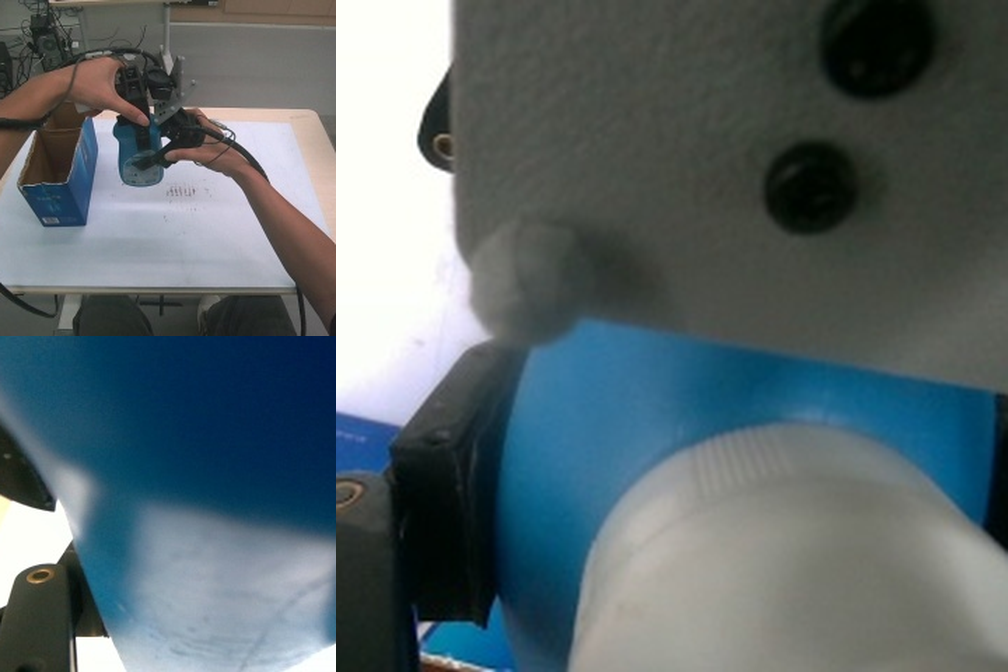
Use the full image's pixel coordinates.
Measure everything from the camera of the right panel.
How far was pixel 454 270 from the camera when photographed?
0.335 m

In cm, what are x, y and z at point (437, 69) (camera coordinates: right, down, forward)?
(-12.1, -13.9, 30.8)

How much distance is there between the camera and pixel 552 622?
2.99 inches

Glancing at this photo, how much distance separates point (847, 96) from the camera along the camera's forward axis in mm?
40

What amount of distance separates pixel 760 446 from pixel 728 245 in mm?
25

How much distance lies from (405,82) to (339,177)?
63 millimetres

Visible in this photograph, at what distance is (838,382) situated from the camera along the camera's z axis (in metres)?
0.070

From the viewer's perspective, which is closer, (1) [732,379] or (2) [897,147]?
(2) [897,147]

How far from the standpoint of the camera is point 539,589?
0.077m

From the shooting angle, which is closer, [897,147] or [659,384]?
[897,147]

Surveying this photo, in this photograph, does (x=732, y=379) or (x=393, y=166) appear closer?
(x=732, y=379)

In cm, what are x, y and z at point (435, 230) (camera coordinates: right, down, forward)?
(-13.1, -5.8, 33.0)

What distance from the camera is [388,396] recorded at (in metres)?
0.353

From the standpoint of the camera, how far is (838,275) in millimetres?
48

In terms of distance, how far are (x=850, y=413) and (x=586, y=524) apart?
3.3cm

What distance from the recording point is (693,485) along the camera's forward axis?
61 mm

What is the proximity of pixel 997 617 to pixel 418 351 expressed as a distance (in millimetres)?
345
